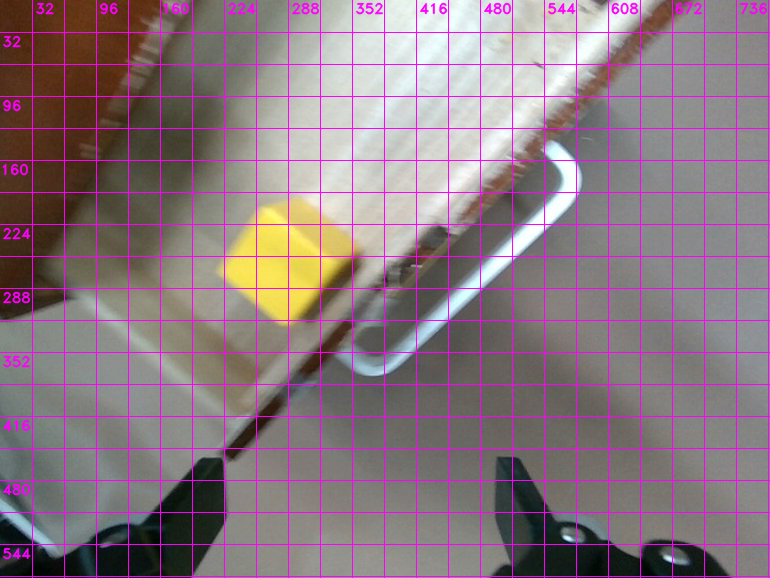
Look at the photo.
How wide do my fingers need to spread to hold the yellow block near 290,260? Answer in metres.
0.058
